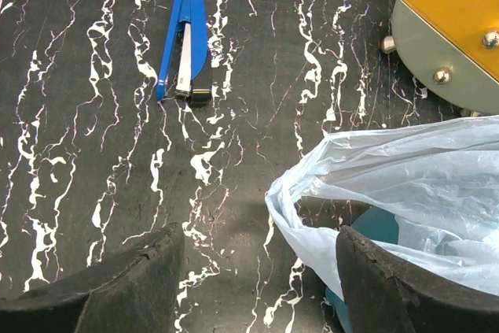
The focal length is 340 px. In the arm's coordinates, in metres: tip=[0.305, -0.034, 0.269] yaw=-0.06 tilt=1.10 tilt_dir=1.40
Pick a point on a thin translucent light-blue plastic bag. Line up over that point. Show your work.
Thin translucent light-blue plastic bag: at (486, 183)
Going straight down, the gripper lands at: (213, 253)
Gap right in the picture ≈ 0.125 m
Gap up in the picture ≈ 0.030 m
Picture right, in the arm's axes = (cos(yaw), sin(yaw)) = (cos(-0.06), sin(-0.06)) = (0.998, -0.060)
Picture up, in the arm's axes = (-sin(yaw), cos(yaw)) = (0.060, 0.998)
Move = gap right × picture right + gap up × picture up = 0.125 × (0.998, -0.060) + 0.030 × (0.060, 0.998) = (0.127, 0.022) m
Goal = tip + move = (0.305, -0.034) + (0.127, 0.022) = (0.432, -0.012) m
Length of the move = √(0.127² + 0.022²) = 0.129 m
Lined up before the move (within 0.02 m)? 0.129 ≥ 0.02, so no
